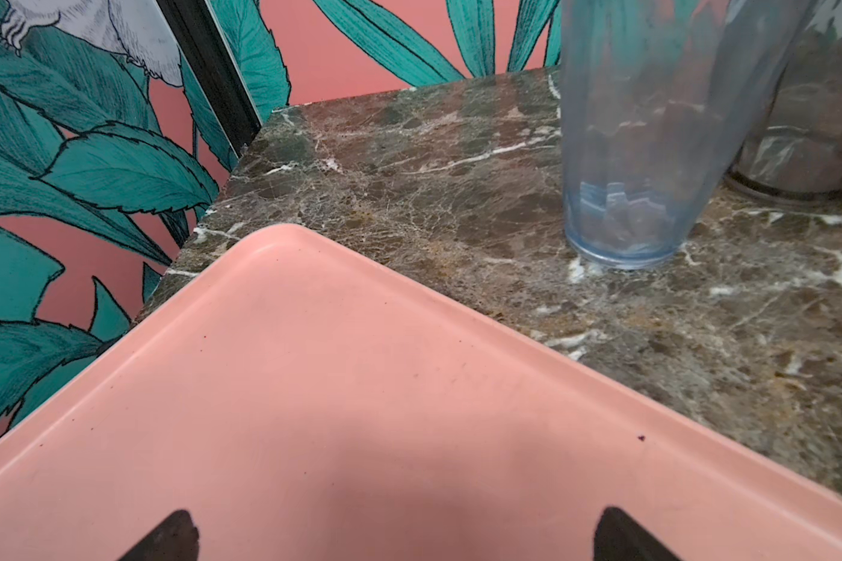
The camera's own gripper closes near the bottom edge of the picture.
Q1. Is the salmon-pink tray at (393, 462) within a radius of 20 cm around the gripper fingertips? Write 1 for yes and 0 for no.
A1. 1

Q2. Check the distance from my fingertips to the tall bluish translucent tumbler at (682, 23). (in cm)
A2. approximately 16.1 cm

